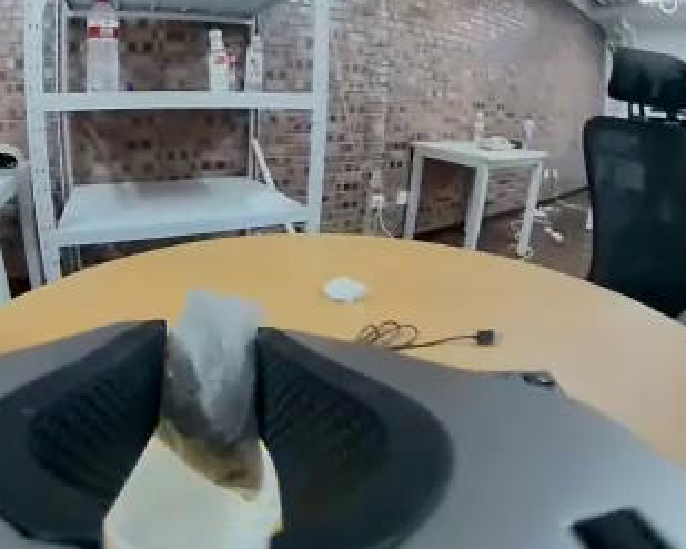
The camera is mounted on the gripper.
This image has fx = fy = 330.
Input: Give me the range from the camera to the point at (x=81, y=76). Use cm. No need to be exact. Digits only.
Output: 93
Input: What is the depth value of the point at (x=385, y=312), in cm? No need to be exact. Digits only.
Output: 46
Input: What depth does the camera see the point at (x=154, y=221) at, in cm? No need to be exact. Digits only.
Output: 93
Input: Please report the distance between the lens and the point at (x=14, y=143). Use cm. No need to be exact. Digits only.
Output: 90
